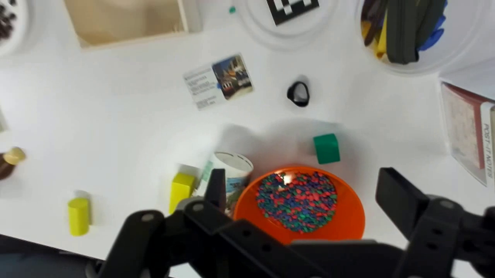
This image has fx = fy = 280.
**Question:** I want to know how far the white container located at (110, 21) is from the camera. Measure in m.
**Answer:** 0.368m

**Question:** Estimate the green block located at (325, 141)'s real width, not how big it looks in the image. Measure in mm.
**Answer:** 30mm

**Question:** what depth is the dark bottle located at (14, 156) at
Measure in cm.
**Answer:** 45.8cm

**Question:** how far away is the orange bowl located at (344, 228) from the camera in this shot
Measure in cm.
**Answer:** 42.2cm

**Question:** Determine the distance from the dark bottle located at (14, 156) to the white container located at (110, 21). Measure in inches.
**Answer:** 11.2in

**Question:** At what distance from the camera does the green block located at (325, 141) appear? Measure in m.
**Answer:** 0.387m

